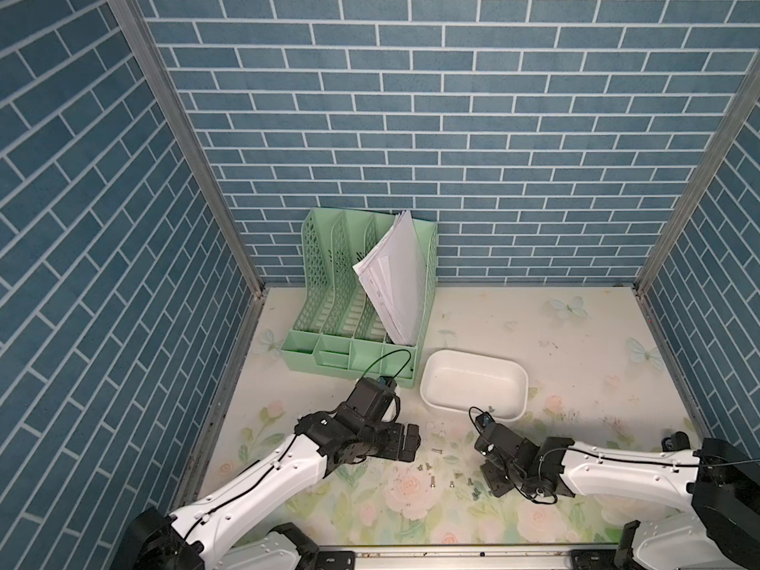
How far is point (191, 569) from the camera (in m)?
0.391
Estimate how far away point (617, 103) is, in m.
0.861
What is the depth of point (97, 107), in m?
0.681
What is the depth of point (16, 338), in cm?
54.0
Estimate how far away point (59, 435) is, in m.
0.602
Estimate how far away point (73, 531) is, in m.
0.624
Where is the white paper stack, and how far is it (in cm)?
(392, 274), 92.3 cm
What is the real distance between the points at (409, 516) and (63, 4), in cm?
104.2
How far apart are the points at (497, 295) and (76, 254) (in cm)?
94.8
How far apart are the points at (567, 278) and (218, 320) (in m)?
1.012
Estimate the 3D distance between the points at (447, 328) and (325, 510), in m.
0.544
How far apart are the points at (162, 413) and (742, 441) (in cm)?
123.0
